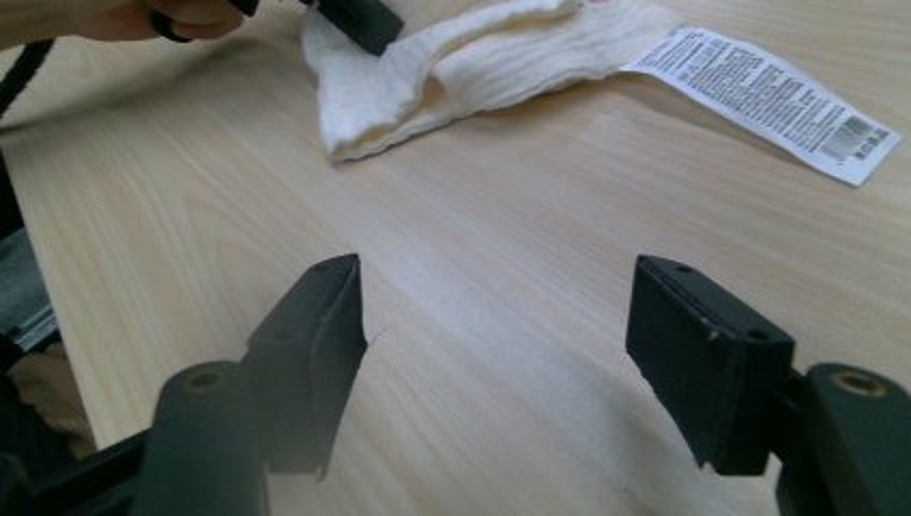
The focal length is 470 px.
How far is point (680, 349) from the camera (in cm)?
7.9
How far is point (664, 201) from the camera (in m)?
0.158
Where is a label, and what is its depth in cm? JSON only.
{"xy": [765, 97], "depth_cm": 17.3}
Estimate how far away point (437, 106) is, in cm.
20.9
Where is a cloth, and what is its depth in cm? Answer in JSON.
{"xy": [473, 56], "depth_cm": 19.5}
